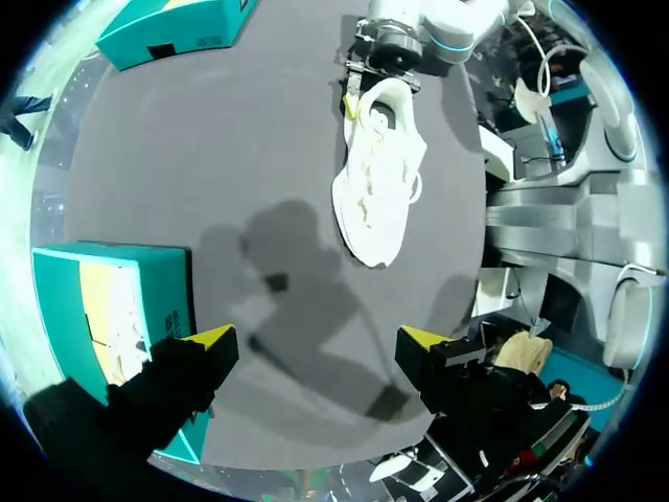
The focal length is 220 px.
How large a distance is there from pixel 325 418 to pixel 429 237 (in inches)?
17.78

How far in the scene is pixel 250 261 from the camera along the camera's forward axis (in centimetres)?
32.7

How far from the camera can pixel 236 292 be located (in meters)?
0.326

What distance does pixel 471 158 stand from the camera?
1.355ft

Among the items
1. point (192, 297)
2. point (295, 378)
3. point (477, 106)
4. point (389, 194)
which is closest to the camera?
point (389, 194)

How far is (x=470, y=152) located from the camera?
1.348ft

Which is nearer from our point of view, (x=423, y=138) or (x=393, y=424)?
(x=423, y=138)

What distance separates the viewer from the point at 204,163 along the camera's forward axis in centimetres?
29.2

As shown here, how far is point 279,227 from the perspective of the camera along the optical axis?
1.093 ft

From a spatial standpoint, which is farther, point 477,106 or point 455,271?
point 477,106

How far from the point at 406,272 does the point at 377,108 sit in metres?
0.296

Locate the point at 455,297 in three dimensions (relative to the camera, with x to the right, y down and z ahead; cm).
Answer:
(29.1, 10.7, 43.4)

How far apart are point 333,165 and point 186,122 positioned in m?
0.269

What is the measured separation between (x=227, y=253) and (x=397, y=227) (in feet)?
0.844

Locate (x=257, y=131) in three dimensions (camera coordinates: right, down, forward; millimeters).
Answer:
(-111, -191, 307)

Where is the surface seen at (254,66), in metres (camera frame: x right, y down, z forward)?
(-0.132, -0.337, 0.285)

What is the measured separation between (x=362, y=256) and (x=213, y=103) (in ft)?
1.176

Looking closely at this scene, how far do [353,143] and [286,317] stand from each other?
0.940 feet

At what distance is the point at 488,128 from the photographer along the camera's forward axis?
3.660 feet

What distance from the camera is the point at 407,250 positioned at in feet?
1.278

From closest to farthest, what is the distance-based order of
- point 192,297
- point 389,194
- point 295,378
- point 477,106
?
point 389,194, point 192,297, point 295,378, point 477,106

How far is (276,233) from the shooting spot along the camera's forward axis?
33.3cm

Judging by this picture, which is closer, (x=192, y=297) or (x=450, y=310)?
(x=192, y=297)
